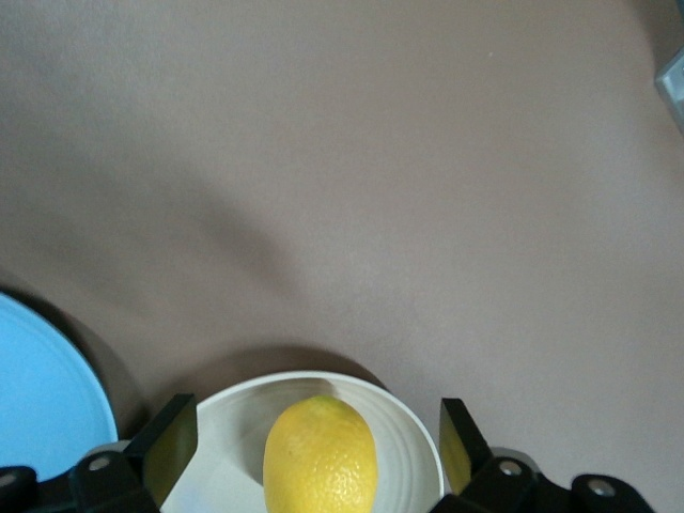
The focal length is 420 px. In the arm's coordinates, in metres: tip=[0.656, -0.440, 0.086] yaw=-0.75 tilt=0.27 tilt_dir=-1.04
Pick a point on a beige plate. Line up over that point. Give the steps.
Beige plate: pixel (412, 428)
Going straight down, the gripper lands at: (290, 341)
Offset right in the picture ~ 0.070 m
Offset up in the picture ~ -0.056 m
Picture right, in the arm's axes = (cos(yaw), sin(yaw)) = (cos(-0.75), sin(-0.75)) = (0.732, -0.682)
Picture up, in the arm's axes = (-sin(yaw), cos(yaw)) = (0.682, 0.732)
Move = offset right * picture right + offset up * picture up = 0.070 * (0.732, -0.682) + (-0.056) * (0.682, 0.732) = (0.013, -0.089) m
New position = tip + move = (0.656, -0.440) + (0.013, -0.089) = (0.669, -0.529) m
Length of the move = sqrt(0.013**2 + (-0.089)**2) = 0.090 m
Already lined up (within 0.02 m)? 0.090 >= 0.02, so no
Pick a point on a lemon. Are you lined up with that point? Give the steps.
Lemon: pixel (322, 455)
Going straight down, the gripper lands at: (290, 341)
Offset right in the picture ~ 0.006 m
Offset up in the picture ~ -0.039 m
Picture right, in the arm's axes = (cos(yaw), sin(yaw)) = (cos(-0.75), sin(-0.75)) = (0.732, -0.682)
Picture up, in the arm's axes = (-sin(yaw), cos(yaw)) = (0.682, 0.732)
Move = offset right * picture right + offset up * picture up = 0.006 * (0.732, -0.682) + (-0.039) * (0.682, 0.732) = (-0.022, -0.033) m
New position = tip + move = (0.656, -0.440) + (-0.022, -0.033) = (0.634, -0.473) m
Length of the move = sqrt((-0.022)**2 + (-0.033)**2) = 0.040 m
Lined up (within 0.02 m)? 0.040 >= 0.02, so no
